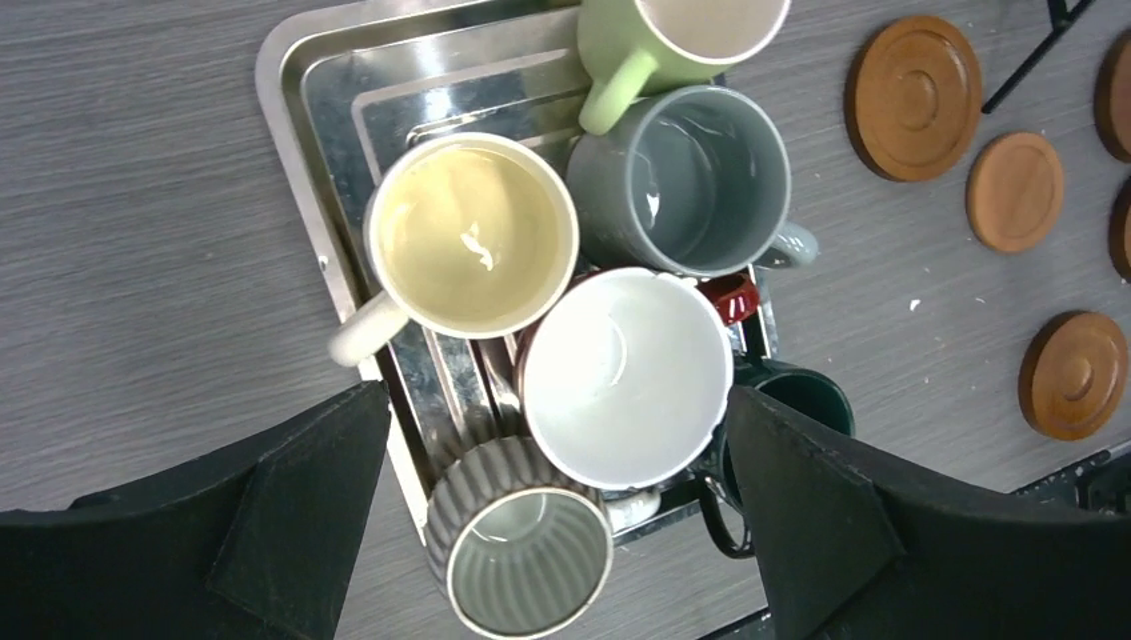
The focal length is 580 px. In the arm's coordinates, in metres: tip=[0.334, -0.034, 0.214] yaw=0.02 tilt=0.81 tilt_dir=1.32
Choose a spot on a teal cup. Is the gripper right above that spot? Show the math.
Teal cup: pixel (676, 183)
Spot straight below the gripper: (492, 339)
Offset right in the picture ≈ 0.129 m
Offset up in the picture ≈ 0.082 m
Picture right, in the arm's axes = (cos(yaw), sin(yaw)) = (cos(0.02), sin(0.02)) = (1.000, 0.020)
Picture up, in the arm's axes = (-sin(yaw), cos(yaw)) = (-0.020, 1.000)
Move = offset right × picture right + offset up × picture up = 0.129 × (1.000, 0.020) + 0.082 × (-0.020, 1.000) = (0.127, 0.085) m
New position = tip + move = (0.334, -0.034) + (0.127, 0.085) = (0.461, 0.051) m
Distance to move = √(0.127² + 0.085²) = 0.153 m
Lined up (within 0.02 m)? 0.153 ≥ 0.02, so no
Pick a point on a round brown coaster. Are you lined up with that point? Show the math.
Round brown coaster: pixel (912, 92)
Spot straight below the gripper: (492, 339)
Offset right in the picture ≈ 0.308 m
Offset up in the picture ≈ 0.151 m
Picture right, in the arm's axes = (cos(yaw), sin(yaw)) = (cos(0.02), sin(0.02)) = (1.000, 0.020)
Picture up, in the arm's axes = (-sin(yaw), cos(yaw)) = (-0.020, 1.000)
Move = offset right × picture right + offset up × picture up = 0.308 × (1.000, 0.020) + 0.151 × (-0.020, 1.000) = (0.305, 0.157) m
New position = tip + move = (0.334, -0.034) + (0.305, 0.157) = (0.639, 0.123) m
Distance to move = √(0.305² + 0.157²) = 0.343 m
Lined up (within 0.02 m)? 0.343 ≥ 0.02, so no
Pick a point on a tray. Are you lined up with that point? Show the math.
Tray: pixel (387, 74)
Spot straight below the gripper: (492, 339)
Offset right in the picture ≈ -0.042 m
Offset up in the picture ≈ 0.135 m
Picture right, in the arm's axes = (cos(yaw), sin(yaw)) = (cos(0.02), sin(0.02)) = (1.000, 0.020)
Picture up, in the arm's axes = (-sin(yaw), cos(yaw)) = (-0.020, 1.000)
Move = offset right × picture right + offset up × picture up = -0.042 × (1.000, 0.020) + 0.135 × (-0.020, 1.000) = (-0.045, 0.134) m
New position = tip + move = (0.334, -0.034) + (-0.045, 0.134) = (0.289, 0.100) m
Distance to move = √((-0.045)² + 0.134²) = 0.141 m
Lined up (within 0.02 m)? 0.141 ≥ 0.02, so no
